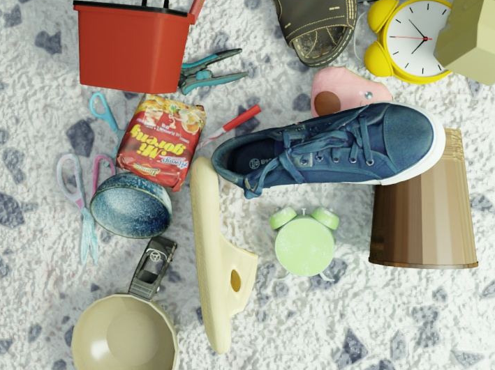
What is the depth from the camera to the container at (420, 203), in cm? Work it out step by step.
Edges: (447, 128), (447, 268)
Actual span across the line of sight ≈ 17.9 cm
Span in pixels = 268 - 128 = 140 px
Focal length ≈ 640 px
Distance = focal length × actual span / span in pixels = 640 × 17.9 / 140 = 81.8 cm
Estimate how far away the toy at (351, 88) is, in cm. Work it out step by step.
Edges: (311, 112), (391, 95)
Actual span across the line of sight ≈ 11.0 cm
Span in pixels = √((391 - 311)² + (112 - 95)²) = 82 px
Distance = focal length × actual span / span in pixels = 640 × 11.0 / 82 = 85.9 cm
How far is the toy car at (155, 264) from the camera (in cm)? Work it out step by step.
Edges: (165, 237), (138, 297)
Actual span across the line of sight ≈ 9.2 cm
Span in pixels = √((165 - 138)² + (297 - 237)²) = 66 px
Distance = focal length × actual span / span in pixels = 640 × 9.2 / 66 = 89.2 cm
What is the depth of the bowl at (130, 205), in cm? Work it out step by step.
Edges: (90, 205), (171, 205)
Actual span across the line of sight ≈ 11.4 cm
Span in pixels = 171 - 90 = 81 px
Distance = focal length × actual span / span in pixels = 640 × 11.4 / 81 = 90.1 cm
